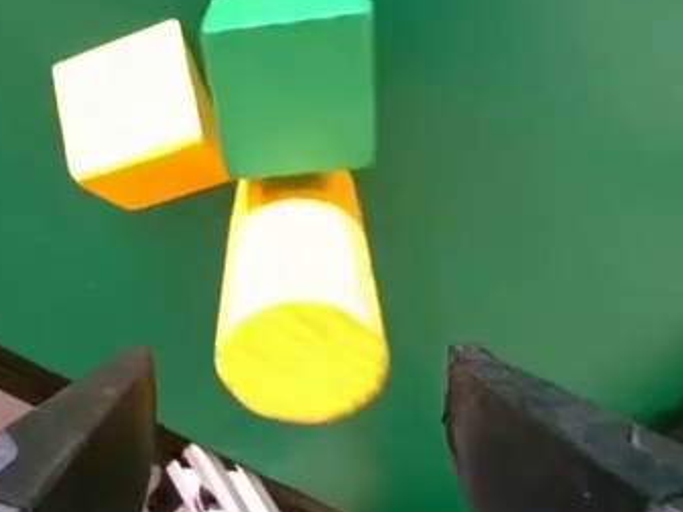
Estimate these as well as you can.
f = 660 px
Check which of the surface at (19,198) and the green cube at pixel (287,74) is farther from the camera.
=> The surface at (19,198)
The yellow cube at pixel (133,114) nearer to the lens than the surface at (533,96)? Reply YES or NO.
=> YES
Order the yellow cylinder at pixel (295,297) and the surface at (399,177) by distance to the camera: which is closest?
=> The yellow cylinder at pixel (295,297)
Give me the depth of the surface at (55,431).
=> Around 6.9 centimeters
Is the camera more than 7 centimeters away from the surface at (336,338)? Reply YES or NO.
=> YES
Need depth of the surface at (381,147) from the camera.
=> Around 16.7 centimeters
